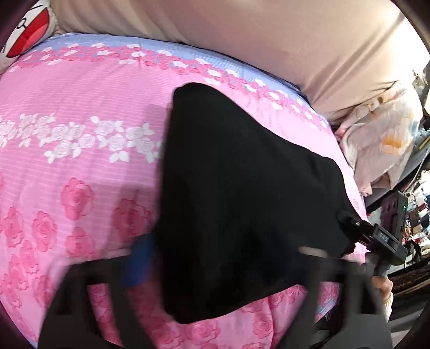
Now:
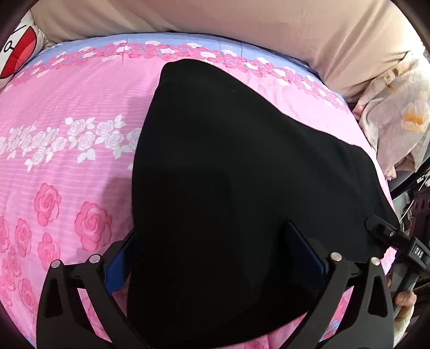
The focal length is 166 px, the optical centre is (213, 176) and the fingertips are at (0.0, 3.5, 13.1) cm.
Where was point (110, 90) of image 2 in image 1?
[133, 96]
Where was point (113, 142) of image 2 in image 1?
[144, 147]
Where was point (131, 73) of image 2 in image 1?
[150, 82]
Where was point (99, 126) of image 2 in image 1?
[128, 130]
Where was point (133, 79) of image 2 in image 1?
[153, 89]
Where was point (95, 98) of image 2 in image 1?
[119, 102]
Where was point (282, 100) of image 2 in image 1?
[275, 123]
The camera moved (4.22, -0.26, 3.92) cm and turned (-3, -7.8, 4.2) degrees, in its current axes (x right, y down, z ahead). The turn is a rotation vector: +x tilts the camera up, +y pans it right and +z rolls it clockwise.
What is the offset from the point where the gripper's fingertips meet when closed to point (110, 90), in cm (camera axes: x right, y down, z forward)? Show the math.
Match in image 1: (133, 96)
Lens distortion: too large to triangulate
Depth by eye ≈ 16.9 cm
Right of the camera ≈ -13.9 cm
Down from the camera ≈ -11.5 cm
Offset = (right, down, depth) − fingertips = (-13.9, -11.5, 16.9) − (0.0, 3.5, 13.1) = (-13.9, -15.0, 3.8) cm
Between the fingers? no
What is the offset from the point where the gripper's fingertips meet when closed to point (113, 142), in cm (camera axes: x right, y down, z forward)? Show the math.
Match in image 1: (144, 147)
Lens distortion: too large to triangulate
Depth by eye ≈ 13.6 cm
Right of the camera ≈ -9.6 cm
Down from the camera ≈ -3.2 cm
Offset = (right, down, depth) − fingertips = (-9.6, -3.2, 13.6) − (0.0, 3.5, 13.1) = (-9.6, -6.7, 0.5) cm
Between the fingers? no
